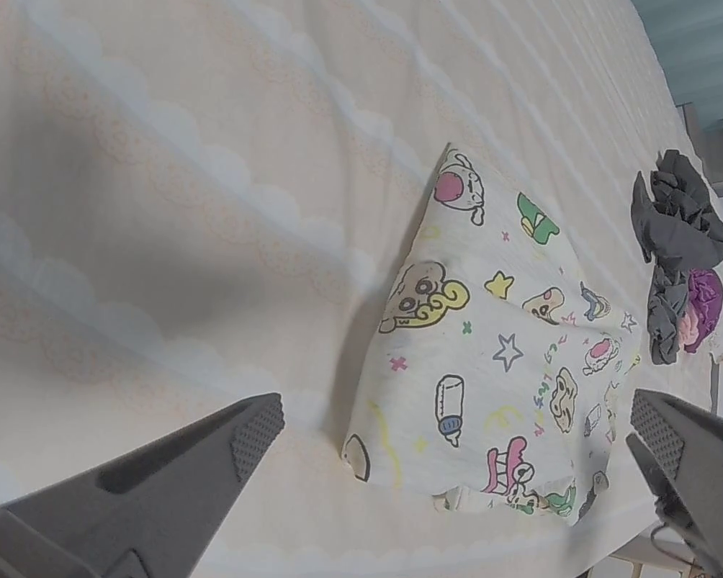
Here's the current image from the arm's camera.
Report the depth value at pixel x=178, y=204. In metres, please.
0.152 m

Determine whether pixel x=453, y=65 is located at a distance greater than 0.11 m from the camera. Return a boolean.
true

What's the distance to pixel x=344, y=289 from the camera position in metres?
0.198 m

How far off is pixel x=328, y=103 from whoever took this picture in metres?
0.191 m

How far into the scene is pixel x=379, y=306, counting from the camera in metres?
0.210 m

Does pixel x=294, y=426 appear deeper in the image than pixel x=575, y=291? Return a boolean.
false

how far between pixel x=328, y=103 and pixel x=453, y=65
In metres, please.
0.126 m

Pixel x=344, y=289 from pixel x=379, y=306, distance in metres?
0.024 m

